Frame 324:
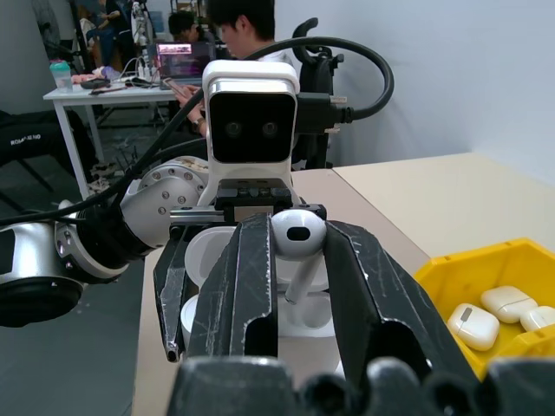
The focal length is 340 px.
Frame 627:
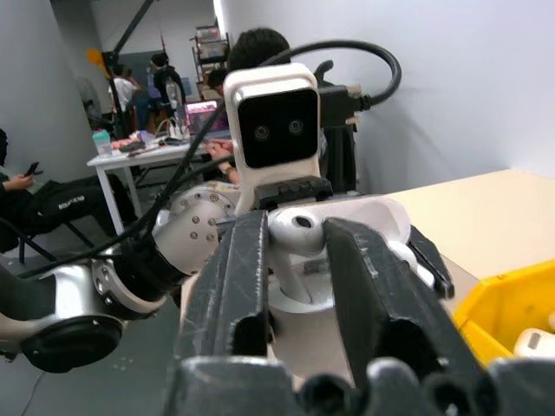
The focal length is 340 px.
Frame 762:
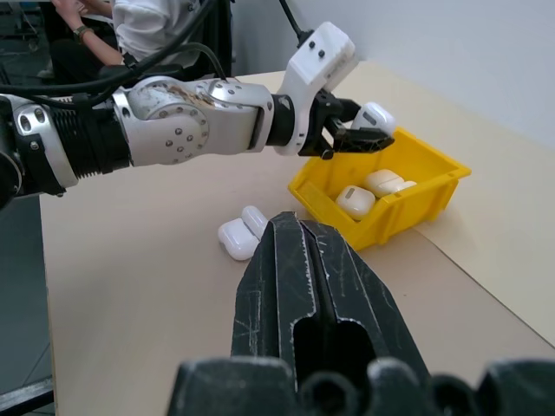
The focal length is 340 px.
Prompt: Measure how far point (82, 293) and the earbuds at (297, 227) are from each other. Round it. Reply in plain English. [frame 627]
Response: They're about 10 inches apart.

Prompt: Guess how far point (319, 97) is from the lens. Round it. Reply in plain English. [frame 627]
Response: That's 7 inches.

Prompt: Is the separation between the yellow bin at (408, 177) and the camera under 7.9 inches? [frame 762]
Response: no

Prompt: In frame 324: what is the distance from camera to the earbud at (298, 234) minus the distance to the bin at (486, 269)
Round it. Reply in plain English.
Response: Approximately -11 inches.

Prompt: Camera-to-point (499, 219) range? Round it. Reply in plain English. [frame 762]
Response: Approximately 17 inches.

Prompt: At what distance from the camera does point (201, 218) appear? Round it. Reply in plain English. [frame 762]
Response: Roughly 16 inches from the viewpoint.

